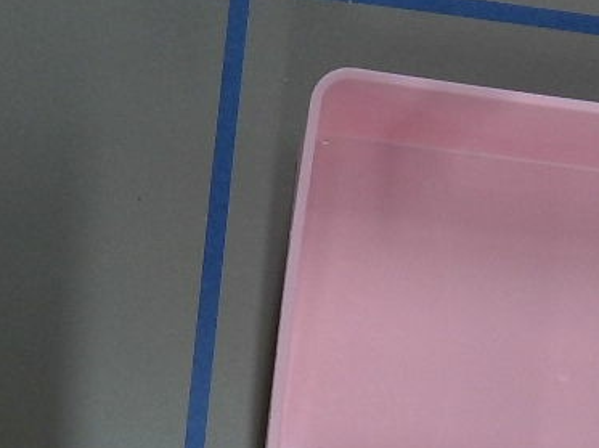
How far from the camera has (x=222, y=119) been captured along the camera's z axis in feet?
1.246

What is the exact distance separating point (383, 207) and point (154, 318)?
0.427 ft

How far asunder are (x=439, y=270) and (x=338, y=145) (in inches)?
3.32

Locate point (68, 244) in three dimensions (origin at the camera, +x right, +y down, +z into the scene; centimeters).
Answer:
(-11.6, 1.0, 37.0)

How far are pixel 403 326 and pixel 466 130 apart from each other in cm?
10.7

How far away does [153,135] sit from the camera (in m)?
0.375

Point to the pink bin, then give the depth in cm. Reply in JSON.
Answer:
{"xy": [540, 370], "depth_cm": 39.7}

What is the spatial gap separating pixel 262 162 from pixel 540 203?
149 millimetres

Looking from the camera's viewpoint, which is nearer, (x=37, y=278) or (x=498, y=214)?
(x=37, y=278)

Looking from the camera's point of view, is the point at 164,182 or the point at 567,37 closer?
the point at 164,182

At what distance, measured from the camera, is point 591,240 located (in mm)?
401

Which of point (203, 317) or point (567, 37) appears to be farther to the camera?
point (567, 37)

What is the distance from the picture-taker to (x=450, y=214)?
0.392 metres

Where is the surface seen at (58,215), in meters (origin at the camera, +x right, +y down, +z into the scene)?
(-0.121, -0.004, 0.369)

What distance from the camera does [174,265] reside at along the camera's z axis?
37.6 centimetres

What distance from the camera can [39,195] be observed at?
36.8cm

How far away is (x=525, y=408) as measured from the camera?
0.396m

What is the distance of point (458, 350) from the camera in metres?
0.392
